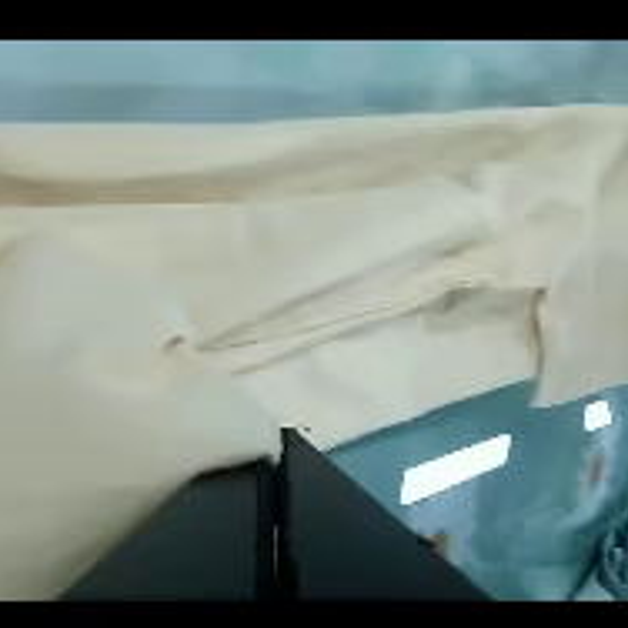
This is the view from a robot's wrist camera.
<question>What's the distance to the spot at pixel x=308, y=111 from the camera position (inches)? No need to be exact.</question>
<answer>12 inches.</answer>
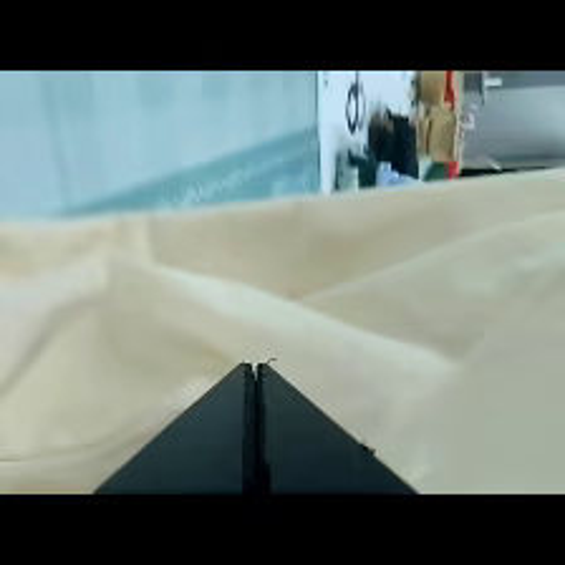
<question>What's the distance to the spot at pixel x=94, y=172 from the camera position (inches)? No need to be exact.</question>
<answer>12 inches.</answer>
